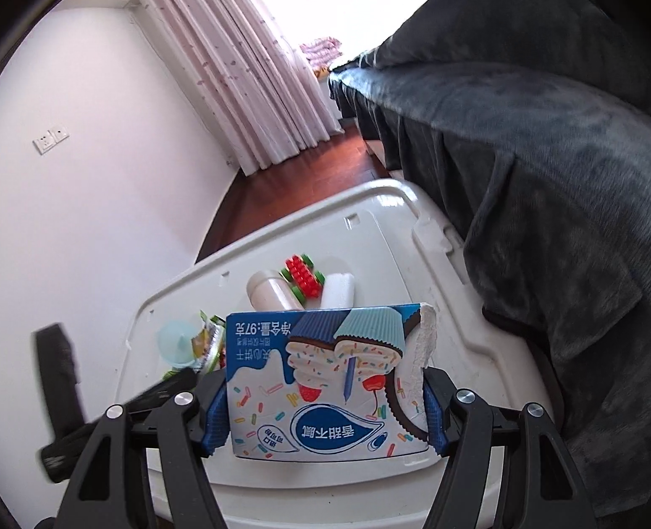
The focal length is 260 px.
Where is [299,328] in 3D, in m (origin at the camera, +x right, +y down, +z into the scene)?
(-0.009, 0.022, 0.089)

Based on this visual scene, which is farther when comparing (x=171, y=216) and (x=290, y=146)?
(x=290, y=146)

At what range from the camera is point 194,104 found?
4.832 feet

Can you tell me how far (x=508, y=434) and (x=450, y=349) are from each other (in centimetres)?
14.8

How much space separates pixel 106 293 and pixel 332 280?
0.828 m

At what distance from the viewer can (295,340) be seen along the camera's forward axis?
8.7 cm

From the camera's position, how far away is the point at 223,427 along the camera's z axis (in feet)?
0.233

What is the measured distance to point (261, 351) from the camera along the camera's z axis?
87 millimetres

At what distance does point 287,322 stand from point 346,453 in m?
0.051

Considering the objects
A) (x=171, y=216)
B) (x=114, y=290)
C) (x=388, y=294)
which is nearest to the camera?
(x=388, y=294)

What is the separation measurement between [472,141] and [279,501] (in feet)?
1.112

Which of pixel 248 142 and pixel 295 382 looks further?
pixel 248 142

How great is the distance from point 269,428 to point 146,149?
1418 mm

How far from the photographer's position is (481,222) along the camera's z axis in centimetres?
17.2

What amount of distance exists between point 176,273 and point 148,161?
0.590m

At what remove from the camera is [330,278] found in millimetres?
280

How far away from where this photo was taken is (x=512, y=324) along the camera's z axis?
0.163m

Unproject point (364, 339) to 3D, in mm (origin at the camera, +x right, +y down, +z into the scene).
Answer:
(13, 26, 86)

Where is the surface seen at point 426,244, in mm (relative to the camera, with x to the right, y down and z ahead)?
(111, -23, 270)

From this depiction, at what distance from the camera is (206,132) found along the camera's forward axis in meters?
1.602

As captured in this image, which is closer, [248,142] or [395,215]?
[395,215]

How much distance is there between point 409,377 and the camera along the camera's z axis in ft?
0.263

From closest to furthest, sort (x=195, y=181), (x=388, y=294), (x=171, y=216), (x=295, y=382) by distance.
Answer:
(x=295, y=382)
(x=388, y=294)
(x=171, y=216)
(x=195, y=181)
